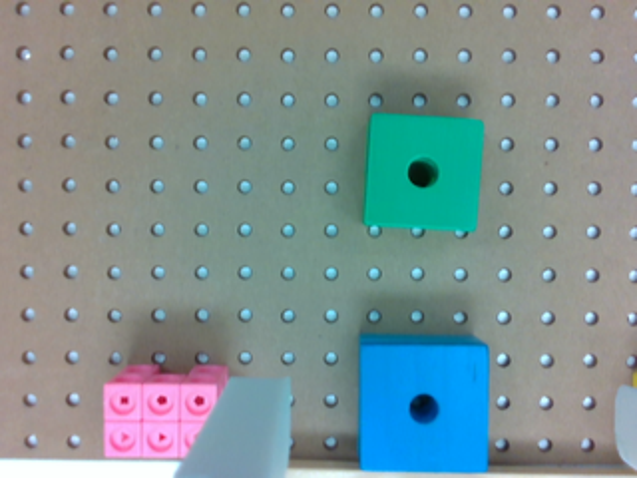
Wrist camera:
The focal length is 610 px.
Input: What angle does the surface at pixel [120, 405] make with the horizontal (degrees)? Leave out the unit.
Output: 6
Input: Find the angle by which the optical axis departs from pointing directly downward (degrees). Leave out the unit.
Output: 3
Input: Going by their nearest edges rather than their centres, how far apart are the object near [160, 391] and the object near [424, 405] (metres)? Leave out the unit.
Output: 0.095
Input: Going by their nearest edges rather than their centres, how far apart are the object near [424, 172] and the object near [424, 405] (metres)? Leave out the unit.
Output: 0.060
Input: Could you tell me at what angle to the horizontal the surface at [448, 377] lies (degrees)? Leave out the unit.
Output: 2
